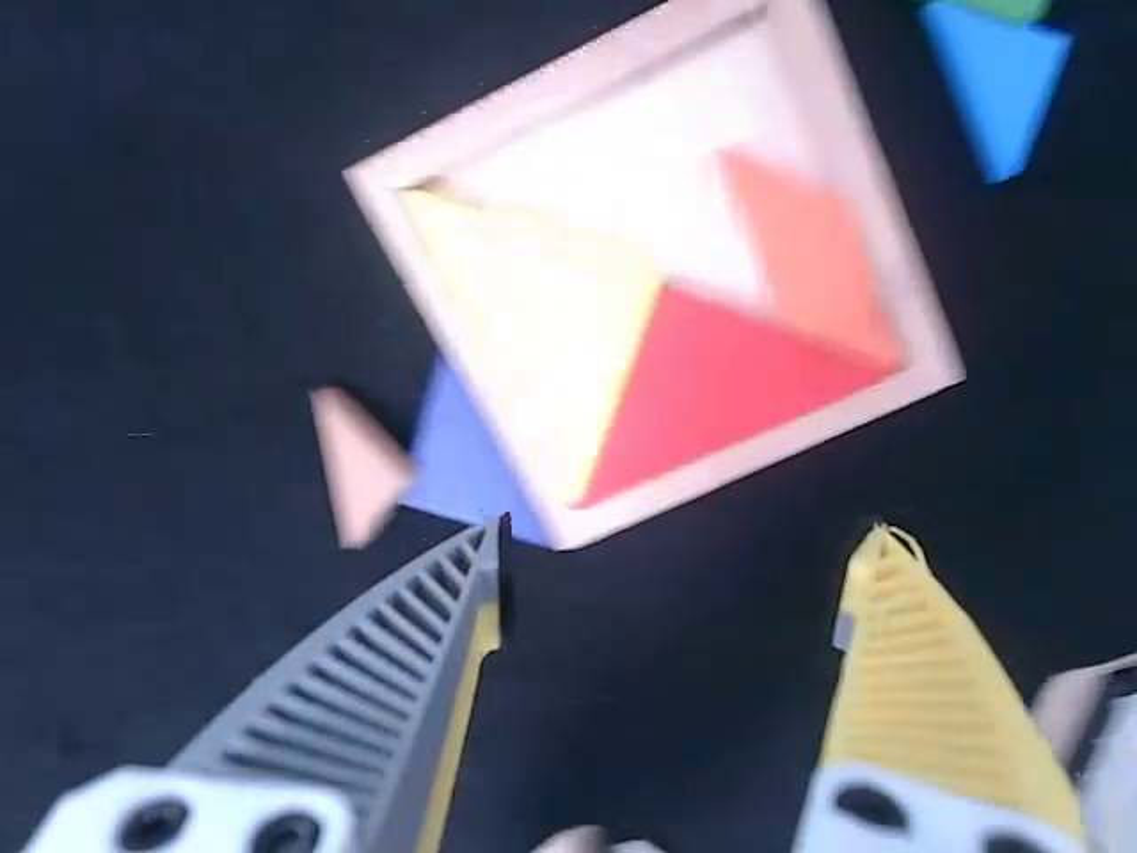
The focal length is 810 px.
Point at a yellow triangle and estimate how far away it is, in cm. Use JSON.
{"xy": [551, 302], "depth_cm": 21.3}
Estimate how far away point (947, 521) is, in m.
0.238
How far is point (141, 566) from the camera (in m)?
0.244
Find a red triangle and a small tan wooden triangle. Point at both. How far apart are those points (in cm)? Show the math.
Red triangle: at (720, 374), depth ≈ 22.0 cm
Small tan wooden triangle: at (365, 462), depth ≈ 22.7 cm
Gap across the image ≈ 10.1 cm
Depth gap = 22.7 - 22.0 = 0.7 cm
Total distance = sqrt(gap across the image^2 + depth gap^2) = sqrt(10.1^2 + 0.7^2) = 10.1 cm
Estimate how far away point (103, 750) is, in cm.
26.5
